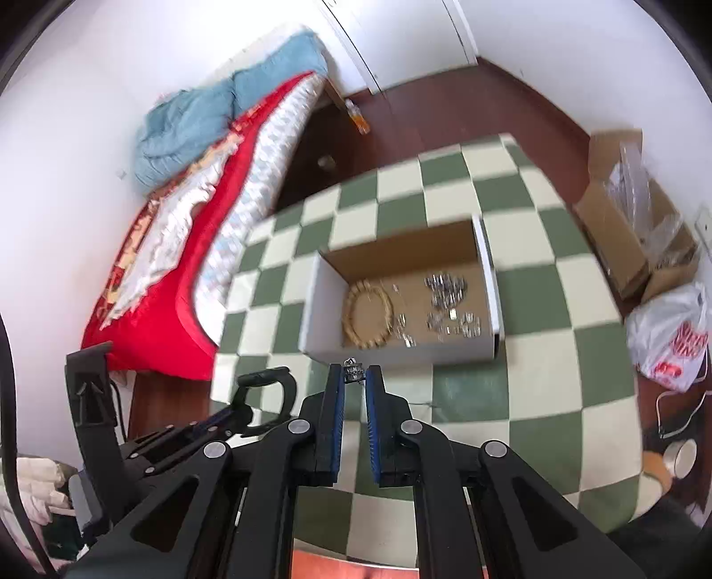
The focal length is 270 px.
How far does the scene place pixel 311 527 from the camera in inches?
9.27

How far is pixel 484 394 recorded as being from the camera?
230mm

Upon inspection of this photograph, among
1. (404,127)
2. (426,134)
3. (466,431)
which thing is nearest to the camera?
(466,431)

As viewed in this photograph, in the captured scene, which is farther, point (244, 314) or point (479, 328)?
point (244, 314)

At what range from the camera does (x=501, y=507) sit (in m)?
0.040

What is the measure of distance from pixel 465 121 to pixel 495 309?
1.397 metres

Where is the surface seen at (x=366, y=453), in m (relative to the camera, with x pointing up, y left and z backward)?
(-0.156, -0.013, -0.256)

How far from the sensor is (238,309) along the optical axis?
0.463 metres

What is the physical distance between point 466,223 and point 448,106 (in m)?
1.530

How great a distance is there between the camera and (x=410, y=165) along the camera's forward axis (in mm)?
424

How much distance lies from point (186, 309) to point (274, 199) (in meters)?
0.409

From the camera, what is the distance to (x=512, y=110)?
1.001m

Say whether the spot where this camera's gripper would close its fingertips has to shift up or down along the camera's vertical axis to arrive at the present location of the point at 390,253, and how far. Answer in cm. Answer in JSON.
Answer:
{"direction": "up", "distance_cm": 9.2}

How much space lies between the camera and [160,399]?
1.256 meters

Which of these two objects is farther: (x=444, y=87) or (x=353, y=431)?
(x=444, y=87)

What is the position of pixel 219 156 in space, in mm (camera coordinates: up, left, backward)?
(645, 595, -980)

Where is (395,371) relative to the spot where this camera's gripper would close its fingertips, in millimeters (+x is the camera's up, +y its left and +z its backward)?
(-36, -43, -154)

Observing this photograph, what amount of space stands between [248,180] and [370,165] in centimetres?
74.3

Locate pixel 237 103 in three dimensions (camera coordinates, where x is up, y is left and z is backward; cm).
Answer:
(144.6, 84.7, -147.0)

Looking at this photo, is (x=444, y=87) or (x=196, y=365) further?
(x=444, y=87)

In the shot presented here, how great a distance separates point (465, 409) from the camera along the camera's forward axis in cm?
23.2

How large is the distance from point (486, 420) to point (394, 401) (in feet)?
0.593

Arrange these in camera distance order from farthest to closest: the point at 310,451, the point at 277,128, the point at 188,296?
the point at 277,128
the point at 188,296
the point at 310,451

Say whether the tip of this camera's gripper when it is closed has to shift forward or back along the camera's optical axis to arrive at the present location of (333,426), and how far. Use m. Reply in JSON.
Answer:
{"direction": "back", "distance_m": 0.049}

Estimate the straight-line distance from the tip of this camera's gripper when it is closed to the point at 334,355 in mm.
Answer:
132

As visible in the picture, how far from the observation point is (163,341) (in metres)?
0.591

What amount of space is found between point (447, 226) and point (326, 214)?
262mm
